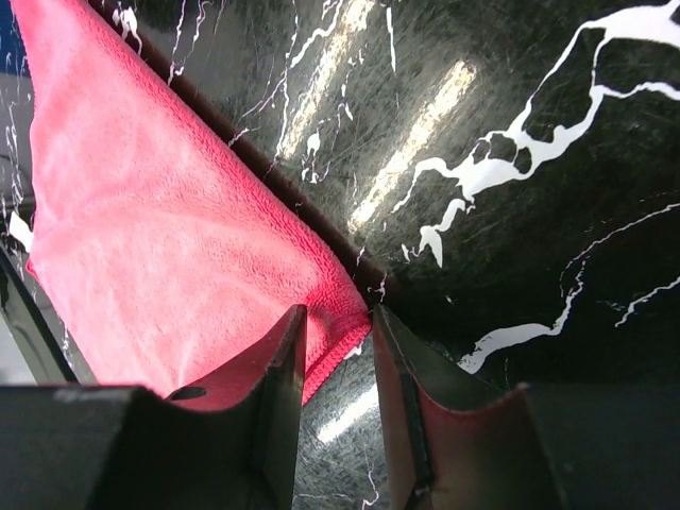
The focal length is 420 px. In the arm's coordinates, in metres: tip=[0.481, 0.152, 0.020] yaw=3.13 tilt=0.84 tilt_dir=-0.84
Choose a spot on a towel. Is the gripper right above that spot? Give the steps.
Towel: at (168, 259)
Spot straight below the gripper: (343, 311)
Error right in the image ~ -0.125 m
Error up in the image ~ -0.003 m
Image right, in the arm's axes = (cos(yaw), sin(yaw)) = (cos(3.13), sin(3.13)) = (-1.000, 0.012)
Image up, in the arm's axes = (-sin(yaw), cos(yaw)) = (-0.012, -1.000)
Move = error right * image right + error up * image up = -0.125 * (-1.000, 0.012) + (-0.003) * (-0.012, -1.000) = (0.125, 0.002) m
Target = tip + move = (0.481, 0.152) + (0.125, 0.002) = (0.606, 0.154) m
Distance to move = sqrt(0.125**2 + 0.002**2) = 0.125 m
Lined up (within 0.02 m)? 0.125 >= 0.02, so no
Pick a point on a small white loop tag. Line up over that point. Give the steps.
Small white loop tag: at (19, 231)
Spot straight below the gripper: (343, 311)
Error right in the image ~ -0.444 m
Error up in the image ~ -0.031 m, ignoring height (the point only appears above the landing spot because of the viewpoint)
Image right, in the arm's axes = (cos(yaw), sin(yaw)) = (cos(3.13), sin(3.13)) = (-1.000, 0.012)
Image up, in the arm's axes = (-sin(yaw), cos(yaw)) = (-0.012, -1.000)
Move = error right * image right + error up * image up = -0.444 * (-1.000, 0.012) + (-0.031) * (-0.012, -1.000) = (0.444, 0.026) m
Target = tip + move = (0.481, 0.152) + (0.444, 0.026) = (0.925, 0.178) m
Distance to move = sqrt(0.444**2 + 0.026**2) = 0.445 m
Lined up already (within 0.02 m)? 0.445 >= 0.02, so no
